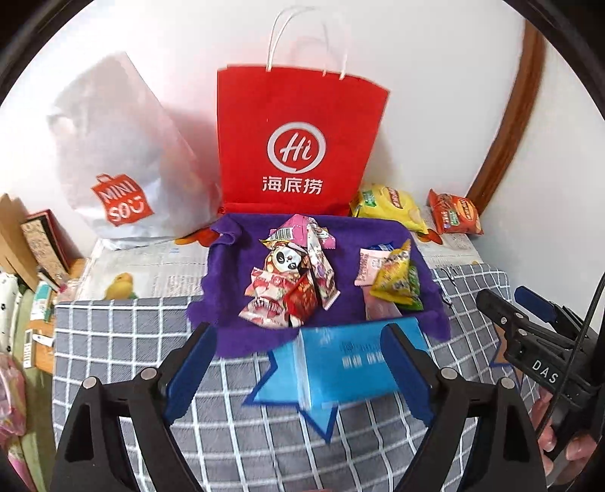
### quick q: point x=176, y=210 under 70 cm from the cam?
yep

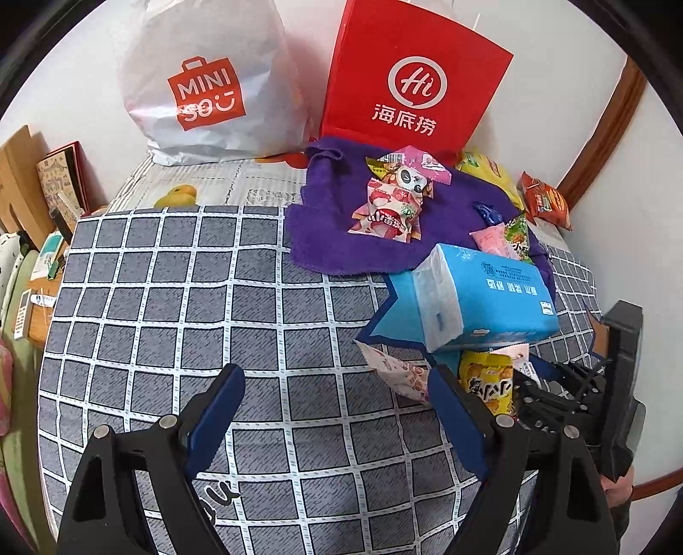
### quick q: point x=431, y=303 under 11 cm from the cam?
nope

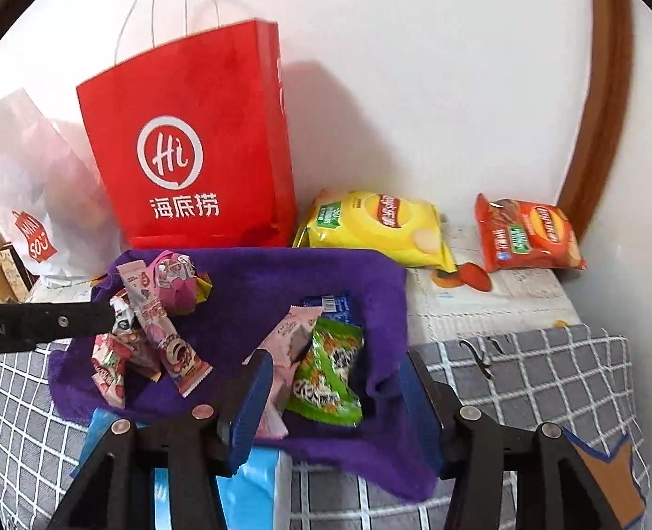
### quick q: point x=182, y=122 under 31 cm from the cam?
yep

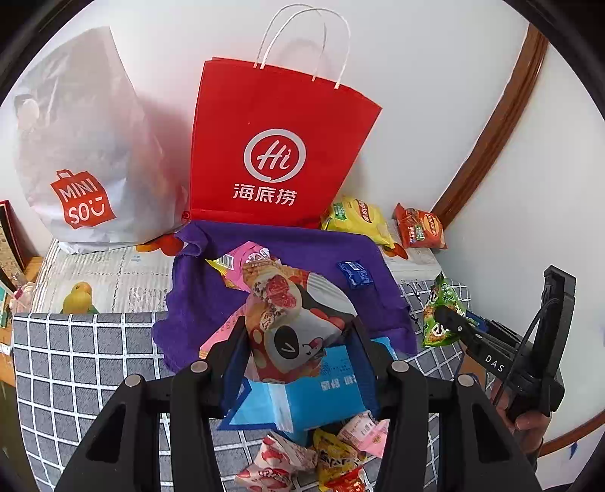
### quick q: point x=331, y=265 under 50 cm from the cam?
yep

